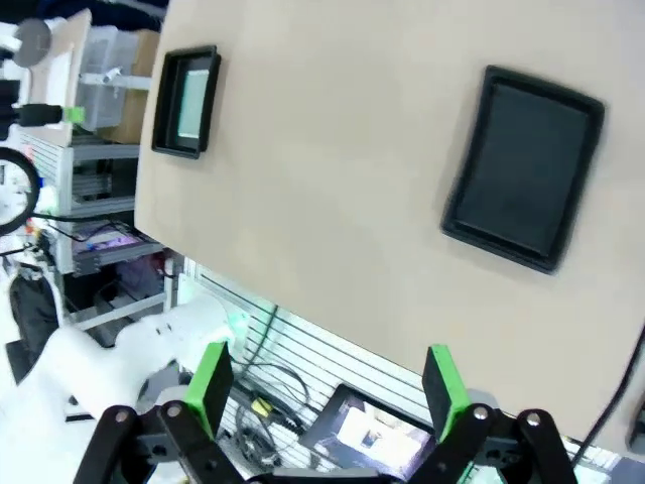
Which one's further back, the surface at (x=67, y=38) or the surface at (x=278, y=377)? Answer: the surface at (x=67, y=38)
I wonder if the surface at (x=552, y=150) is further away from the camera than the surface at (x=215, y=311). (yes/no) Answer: no
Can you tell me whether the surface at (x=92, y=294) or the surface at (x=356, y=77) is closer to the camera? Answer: the surface at (x=356, y=77)
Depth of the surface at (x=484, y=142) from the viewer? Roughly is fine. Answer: 358 mm
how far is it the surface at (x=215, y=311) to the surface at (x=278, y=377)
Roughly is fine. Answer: 208 mm
